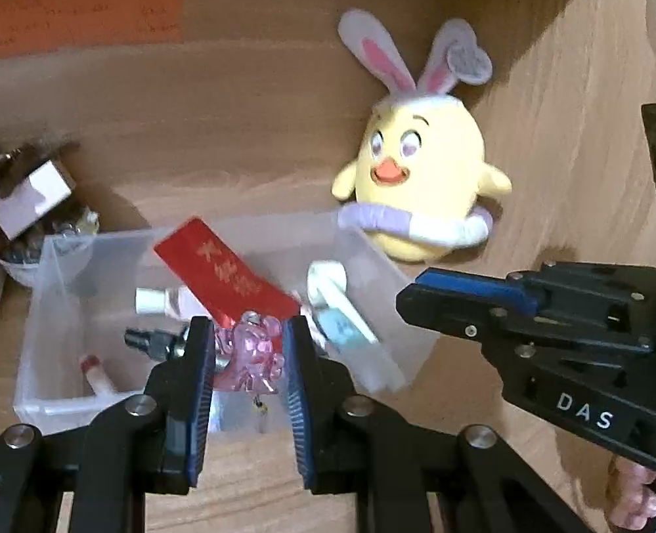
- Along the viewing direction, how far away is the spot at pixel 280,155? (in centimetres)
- 44.6 centimetres
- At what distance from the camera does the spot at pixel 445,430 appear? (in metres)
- 0.277 metres
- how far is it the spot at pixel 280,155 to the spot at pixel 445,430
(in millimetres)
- 333 millimetres
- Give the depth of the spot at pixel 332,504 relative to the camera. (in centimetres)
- 22.0 centimetres
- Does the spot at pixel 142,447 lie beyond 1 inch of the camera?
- yep
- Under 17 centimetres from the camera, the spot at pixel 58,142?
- nope
